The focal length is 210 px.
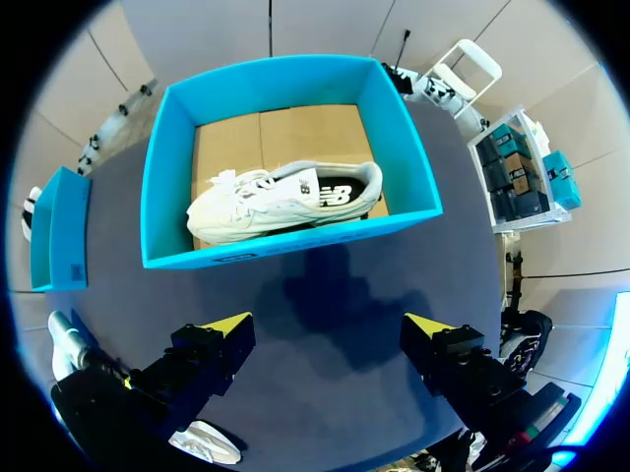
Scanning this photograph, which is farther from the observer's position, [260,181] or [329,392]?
[329,392]

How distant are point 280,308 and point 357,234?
0.18 metres

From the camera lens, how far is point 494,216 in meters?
1.24

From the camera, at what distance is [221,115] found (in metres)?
0.32

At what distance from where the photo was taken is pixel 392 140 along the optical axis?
0.30 m

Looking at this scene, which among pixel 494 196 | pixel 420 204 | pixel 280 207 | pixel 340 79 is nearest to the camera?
pixel 280 207

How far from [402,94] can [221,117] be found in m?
1.67

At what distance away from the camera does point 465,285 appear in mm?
384

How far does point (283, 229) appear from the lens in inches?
10.73

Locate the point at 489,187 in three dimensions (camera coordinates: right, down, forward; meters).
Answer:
(1.266, -0.429, 1.230)

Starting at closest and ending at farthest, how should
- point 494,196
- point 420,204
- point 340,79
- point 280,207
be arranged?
point 280,207 < point 420,204 < point 340,79 < point 494,196

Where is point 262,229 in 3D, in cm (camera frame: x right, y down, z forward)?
(-8.5, -1.6, 25.7)

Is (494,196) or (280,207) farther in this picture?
(494,196)

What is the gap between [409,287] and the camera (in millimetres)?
361

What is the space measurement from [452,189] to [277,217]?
39.4 cm

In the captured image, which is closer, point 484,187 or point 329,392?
point 329,392

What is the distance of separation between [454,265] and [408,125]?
0.985 feet

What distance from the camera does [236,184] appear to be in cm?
24.3

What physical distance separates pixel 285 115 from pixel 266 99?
5.5 centimetres

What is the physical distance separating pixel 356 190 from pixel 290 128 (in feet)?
0.62

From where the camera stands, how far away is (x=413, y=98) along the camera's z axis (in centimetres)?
140.1

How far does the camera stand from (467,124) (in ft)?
5.08

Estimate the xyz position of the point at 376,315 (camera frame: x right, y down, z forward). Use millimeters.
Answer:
(84, 130, 346)
